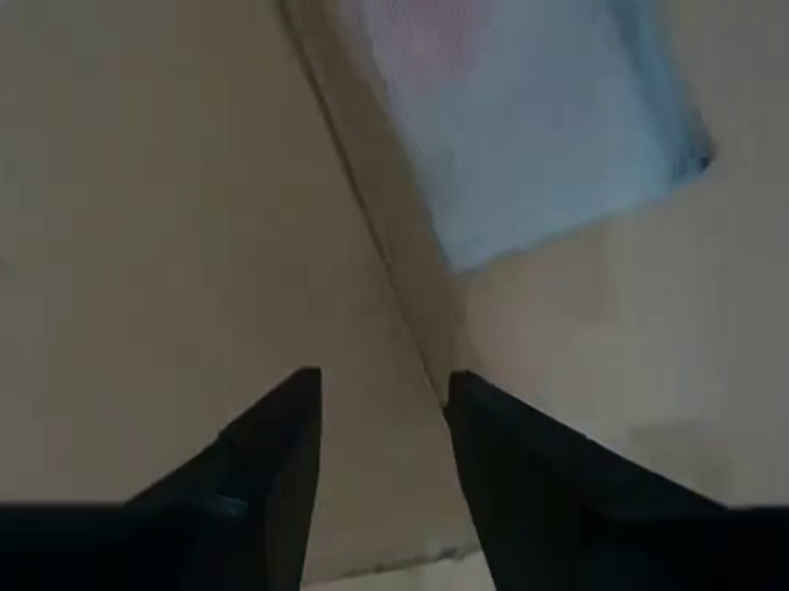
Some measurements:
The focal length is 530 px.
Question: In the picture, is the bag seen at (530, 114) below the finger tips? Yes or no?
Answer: No.

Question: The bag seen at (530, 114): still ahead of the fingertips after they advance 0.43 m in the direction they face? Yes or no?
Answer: No.

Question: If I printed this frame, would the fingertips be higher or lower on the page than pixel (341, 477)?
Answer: Higher.

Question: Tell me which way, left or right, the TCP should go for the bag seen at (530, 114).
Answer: right

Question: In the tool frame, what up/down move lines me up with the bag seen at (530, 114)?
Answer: Up 0.052 m.

